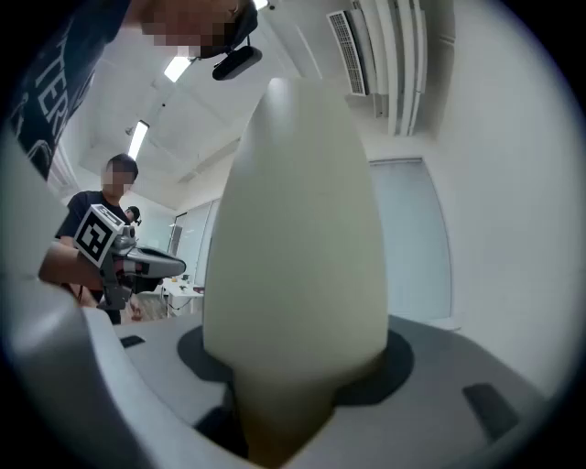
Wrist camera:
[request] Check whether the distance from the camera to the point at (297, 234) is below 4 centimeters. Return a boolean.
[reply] False
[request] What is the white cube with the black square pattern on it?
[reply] A marker cube for tracking
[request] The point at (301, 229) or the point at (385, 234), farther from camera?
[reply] The point at (385, 234)
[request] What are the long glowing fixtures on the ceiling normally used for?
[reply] Lighting the room
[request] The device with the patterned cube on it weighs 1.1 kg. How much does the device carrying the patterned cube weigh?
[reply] It weighs 1.1 kg.
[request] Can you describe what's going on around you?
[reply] I'm in a bright white room with strip lights on the ceiling and pipes running along it. A large, pale, smooth tapered shape fills the middle of my view, standing in front of a grey surface. On the left, one person leans in close while another in a dark shirt stands further back near a device with a black-and-white marker.
